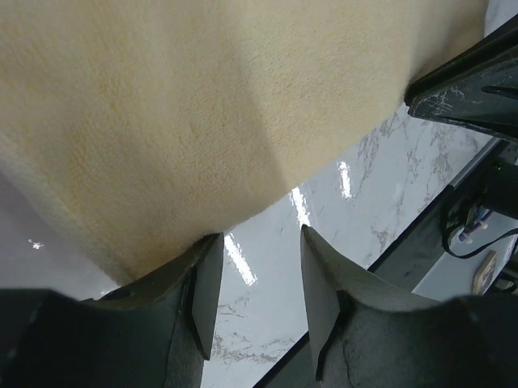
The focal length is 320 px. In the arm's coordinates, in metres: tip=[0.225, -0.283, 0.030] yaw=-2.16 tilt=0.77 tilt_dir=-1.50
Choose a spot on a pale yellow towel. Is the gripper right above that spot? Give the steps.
Pale yellow towel: pixel (160, 119)
Where the gripper would land: (240, 221)
Error right in the picture ≈ -0.036 m
Error up in the picture ≈ 0.058 m
Picture right, in the arm's axes = (cos(yaw), sin(yaw)) = (cos(-2.16), sin(-2.16)) = (-0.556, -0.831)
Picture up, in the arm's axes = (-sin(yaw), cos(yaw)) = (0.831, -0.556)
Move = error right × picture right + error up × picture up = -0.036 × (-0.556, -0.831) + 0.058 × (0.831, -0.556) = (0.068, -0.002) m
New position = tip + move = (0.225, -0.283) + (0.068, -0.002) = (0.293, -0.285) m
Distance to move = √(0.068² + (-0.002)²) = 0.068 m
Lined up (within 0.02 m)? 0.068 ≥ 0.02, so no
